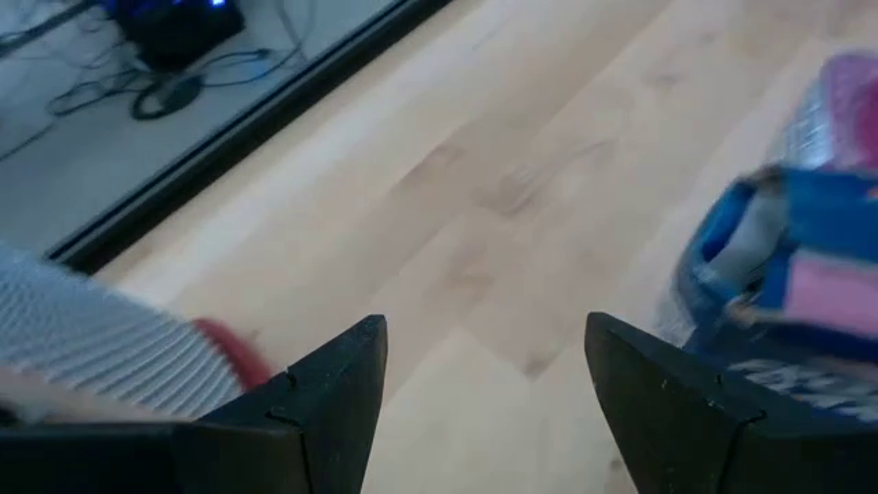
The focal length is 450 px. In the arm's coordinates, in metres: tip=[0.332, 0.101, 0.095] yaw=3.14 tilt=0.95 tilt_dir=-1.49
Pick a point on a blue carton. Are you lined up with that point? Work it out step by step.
Blue carton: at (782, 287)
Going straight down, the gripper lands at: (494, 426)
Gap right in the image ≈ 0.058 m
Gap up in the image ≈ -0.005 m (as if seen from straight overhead; perspective puts the point's pixel above the landing spot)
Image right, in the arm's axes = (cos(yaw), sin(yaw)) = (cos(3.14), sin(3.14)) = (-1.000, 0.002)
Image up, in the arm's axes = (-sin(yaw), cos(yaw)) = (-0.002, -1.000)
Move = gap right × image right + gap up × image up = 0.058 × (-1.000, 0.002) + (-0.005) × (-0.002, -1.000) = (-0.058, 0.005) m
Goal = tip + move = (0.332, 0.101) + (-0.058, 0.005) = (0.274, 0.106) m
Distance to move = √((-0.058)² + 0.005²) = 0.058 m
Lined up (within 0.02 m)? 0.058 ≥ 0.02, so no
